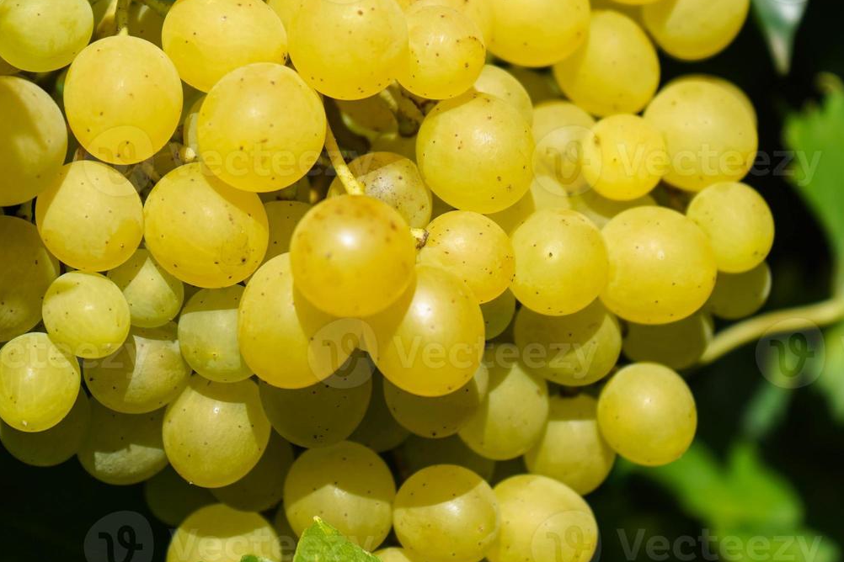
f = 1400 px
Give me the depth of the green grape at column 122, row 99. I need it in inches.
Its depth is about 7.5 in.
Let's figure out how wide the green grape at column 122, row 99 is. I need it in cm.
The green grape at column 122, row 99: about 1.6 cm.
